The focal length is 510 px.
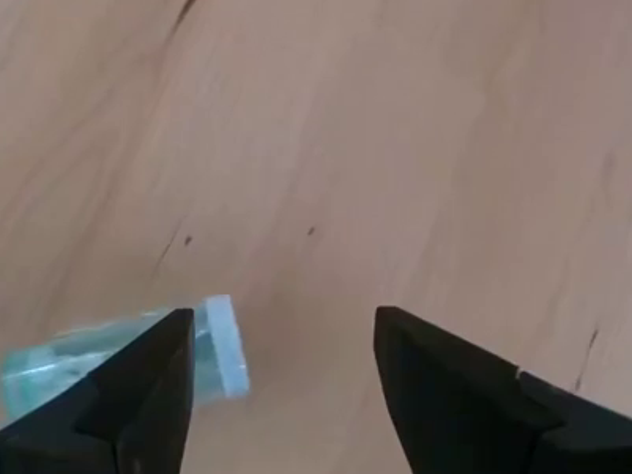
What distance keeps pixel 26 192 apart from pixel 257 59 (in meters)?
0.081

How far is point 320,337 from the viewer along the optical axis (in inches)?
6.28

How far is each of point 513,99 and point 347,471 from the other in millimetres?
131

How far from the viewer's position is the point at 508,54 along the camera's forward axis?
178mm

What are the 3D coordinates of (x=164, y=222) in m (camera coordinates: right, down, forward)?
(-0.046, -0.004, 0.150)

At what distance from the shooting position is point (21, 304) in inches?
5.47

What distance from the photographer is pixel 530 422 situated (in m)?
0.065

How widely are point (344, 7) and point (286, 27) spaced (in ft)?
0.066

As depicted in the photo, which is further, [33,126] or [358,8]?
[358,8]

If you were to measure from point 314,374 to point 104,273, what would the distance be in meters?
0.071

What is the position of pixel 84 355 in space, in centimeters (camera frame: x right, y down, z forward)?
(-6.7, 3.4, 13.9)

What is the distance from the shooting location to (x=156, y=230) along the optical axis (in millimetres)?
149

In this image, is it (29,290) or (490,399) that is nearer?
(490,399)

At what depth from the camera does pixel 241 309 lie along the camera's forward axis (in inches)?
6.07

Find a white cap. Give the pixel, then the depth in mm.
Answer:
[227,348], 146 mm

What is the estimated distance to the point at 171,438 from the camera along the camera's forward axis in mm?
79

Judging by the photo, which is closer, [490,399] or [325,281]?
[490,399]

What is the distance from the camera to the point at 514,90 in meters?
0.178
